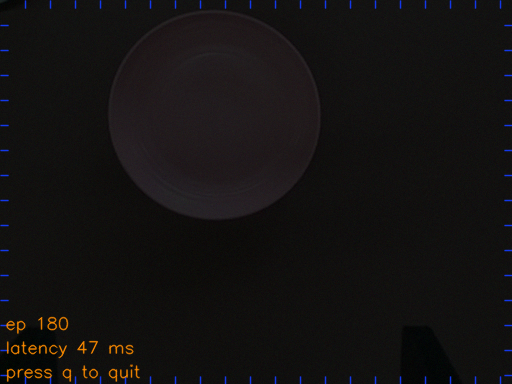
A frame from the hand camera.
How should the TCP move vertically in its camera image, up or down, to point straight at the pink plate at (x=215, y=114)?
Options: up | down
up
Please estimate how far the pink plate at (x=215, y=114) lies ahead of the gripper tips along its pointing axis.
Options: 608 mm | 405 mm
405 mm
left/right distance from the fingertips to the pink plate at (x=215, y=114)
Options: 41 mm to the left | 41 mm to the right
41 mm to the left
